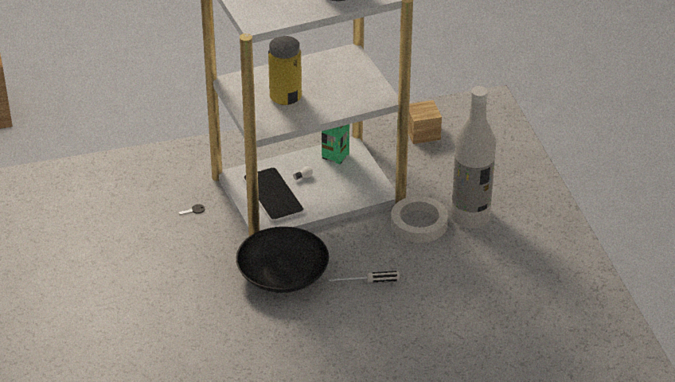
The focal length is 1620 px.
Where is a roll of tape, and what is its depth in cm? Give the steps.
Position in the image: (416, 231)
Edges: (391, 219), (447, 219)
Span in the image = 447 - 391 = 56 px
True span ~ 10.9 cm
Depth = focal length * true span / span in the image = 1620 * 10.9 / 56 = 315.3 cm
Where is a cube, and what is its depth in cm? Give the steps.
Position in the image: (424, 122)
Edges: (425, 101), (425, 142)
Span in the image = 142 - 101 = 41 px
True span ~ 8.4 cm
Depth = focal length * true span / span in the image = 1620 * 8.4 / 41 = 331.9 cm
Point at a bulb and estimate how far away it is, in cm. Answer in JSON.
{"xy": [303, 173], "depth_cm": 320.9}
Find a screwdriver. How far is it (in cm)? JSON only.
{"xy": [374, 277], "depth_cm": 300.3}
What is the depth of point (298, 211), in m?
3.13
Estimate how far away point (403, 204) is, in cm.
315.2
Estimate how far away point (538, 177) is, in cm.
325.1
